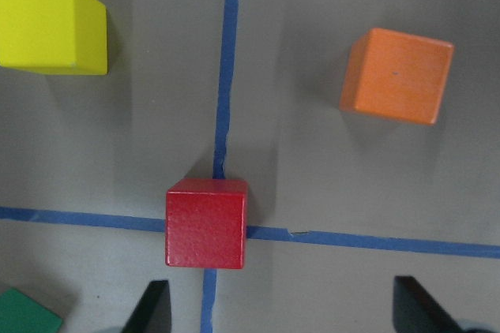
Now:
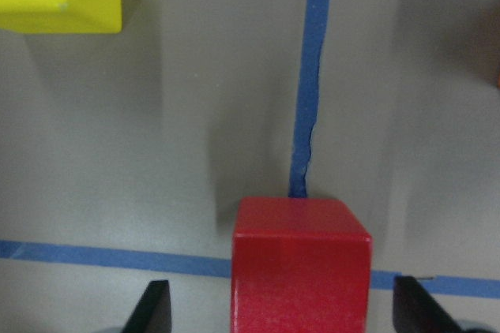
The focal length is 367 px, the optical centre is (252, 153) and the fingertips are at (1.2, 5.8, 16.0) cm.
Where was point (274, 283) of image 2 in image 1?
[189, 220]
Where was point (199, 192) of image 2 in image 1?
[155, 176]
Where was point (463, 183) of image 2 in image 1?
[322, 169]
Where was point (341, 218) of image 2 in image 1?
[236, 186]
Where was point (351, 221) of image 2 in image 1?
[241, 187]
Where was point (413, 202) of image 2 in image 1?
[292, 182]
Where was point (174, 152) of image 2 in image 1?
[139, 150]
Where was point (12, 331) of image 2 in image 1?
[27, 272]
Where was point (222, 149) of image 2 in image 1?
[169, 148]
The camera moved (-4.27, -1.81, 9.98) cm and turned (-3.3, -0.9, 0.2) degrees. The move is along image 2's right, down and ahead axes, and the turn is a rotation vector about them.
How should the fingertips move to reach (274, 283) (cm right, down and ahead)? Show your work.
In image 1: (189, 220)
Lens distortion: small
Corrected for the turn = (189, 220) rotated by (3.3, 0.9, -0.2) degrees = (196, 198)
Disparity in y = 198 - 283 = -85 px
Pixels from centre = 198 - 153 = 45 px
Depth = (focal length * move down - pixels from centre * move ahead) / disparity = (367 * (-1.81) - 45 * 9.98) / (-85) = (-664.27 - 449.1) / (-85) = -1113.37 / (-85) = 13.1 cm
Right of the camera = (x - centre x) * depth / focal length = (274 - 252) * 13.1 / 367 = 0.8 cm
Down from the camera = (y - centre y) * depth / focal length = (283 - 153) * 13.1 / 367 = 4.6 cm
Offset = (right, down, depth) - fingertips = (0.8, 4.6, 13.1) - (1.2, 5.8, 16.0) = (-0.4, -1.2, -2.9) cm
Between the fingers? maybe
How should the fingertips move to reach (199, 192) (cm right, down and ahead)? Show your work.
In image 1: (155, 176)
Lens distortion: small
Corrected for the turn = (155, 176) rotated by (3.3, 0.9, -0.2) degrees = (161, 155)
Disparity in x = 161 - 199 = -38 px
Pixels from centre = 161 - 252 = -91 px
Depth = (focal length * move right - pixels from centre * move ahead) / disparity = (367 * (-4.27) - (-91) * 9.98) / (-38) = (-1567.09 - (-908.18)) / (-38) = -658.91 / (-38) = 17.3 cm
Right of the camera = (x - centre x) * depth / focal length = (199 - 252) * 17.3 / 367 = -2.5 cm
Down from the camera = (y - centre y) * depth / focal length = (192 - 153) * 17.3 / 367 = 1.8 cm
Offset = (right, down, depth) - fingertips = (-2.5, 1.8, 17.3) - (1.2, 5.8, 16.0) = (-3.7, -4.0, 1.3) cm
Between the fingers? no
